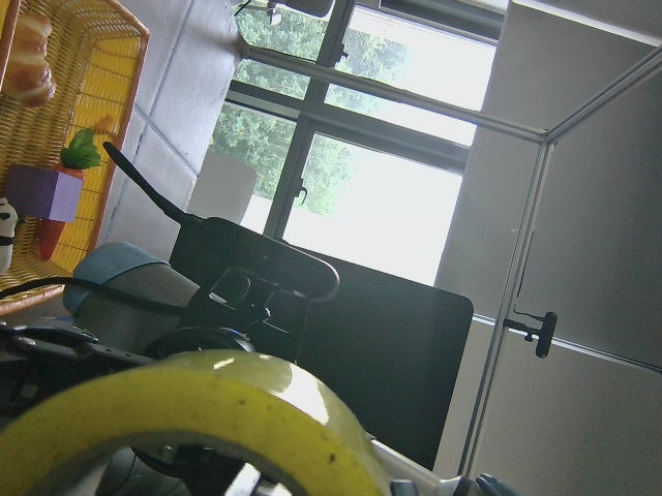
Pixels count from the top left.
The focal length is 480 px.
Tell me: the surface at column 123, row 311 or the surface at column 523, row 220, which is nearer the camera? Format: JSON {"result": "surface at column 123, row 311"}
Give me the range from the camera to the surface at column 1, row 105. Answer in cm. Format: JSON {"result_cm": 54.6}
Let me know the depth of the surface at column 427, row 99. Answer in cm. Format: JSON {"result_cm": 134.8}
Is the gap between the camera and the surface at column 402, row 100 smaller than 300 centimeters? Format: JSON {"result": true}
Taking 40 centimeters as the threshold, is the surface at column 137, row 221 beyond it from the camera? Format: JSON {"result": true}
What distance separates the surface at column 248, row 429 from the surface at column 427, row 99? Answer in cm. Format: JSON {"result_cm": 133.0}
